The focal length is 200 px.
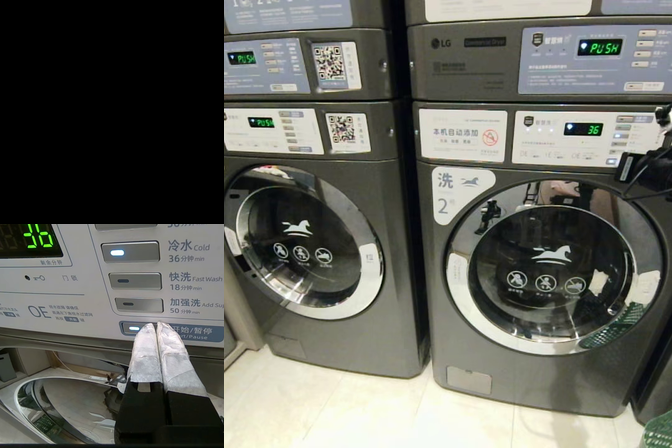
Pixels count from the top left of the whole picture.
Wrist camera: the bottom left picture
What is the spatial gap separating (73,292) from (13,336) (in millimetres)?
108

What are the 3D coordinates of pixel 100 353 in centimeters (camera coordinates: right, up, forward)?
(-0.9, -1.5, 17.5)

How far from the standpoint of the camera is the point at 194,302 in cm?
10.8

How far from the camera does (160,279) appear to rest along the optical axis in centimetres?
10.6

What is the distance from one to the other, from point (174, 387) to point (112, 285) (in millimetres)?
69

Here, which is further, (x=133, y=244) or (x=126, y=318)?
(x=126, y=318)

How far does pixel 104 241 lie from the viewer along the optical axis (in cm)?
10.2

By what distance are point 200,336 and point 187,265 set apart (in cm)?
5.1

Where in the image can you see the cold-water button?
(130, 251)

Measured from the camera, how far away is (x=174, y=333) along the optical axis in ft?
0.38

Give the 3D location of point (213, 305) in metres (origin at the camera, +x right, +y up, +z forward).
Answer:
(0.057, 0.017, 0.106)

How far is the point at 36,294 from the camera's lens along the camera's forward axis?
149 mm

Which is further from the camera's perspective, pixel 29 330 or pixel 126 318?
pixel 29 330

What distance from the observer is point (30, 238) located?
0.12 metres

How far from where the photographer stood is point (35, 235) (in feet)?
0.38

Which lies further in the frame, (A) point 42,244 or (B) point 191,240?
(A) point 42,244

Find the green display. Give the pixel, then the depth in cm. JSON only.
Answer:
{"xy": [39, 236], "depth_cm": 11.6}

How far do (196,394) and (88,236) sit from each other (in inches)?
3.53

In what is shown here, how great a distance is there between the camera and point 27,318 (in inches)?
6.84
